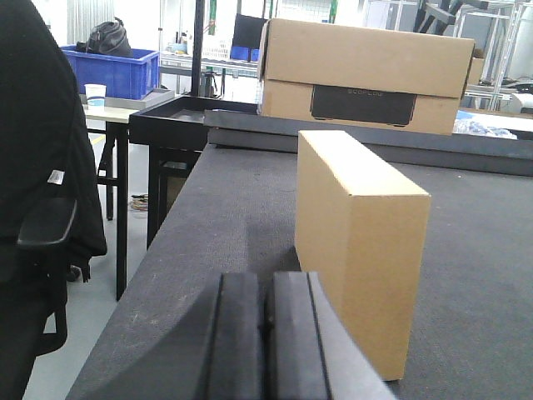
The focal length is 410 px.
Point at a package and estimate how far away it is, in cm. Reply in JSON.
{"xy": [365, 77], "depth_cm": 94.7}
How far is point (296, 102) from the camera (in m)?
0.967
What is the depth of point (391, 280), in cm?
28.6
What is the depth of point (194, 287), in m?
0.416
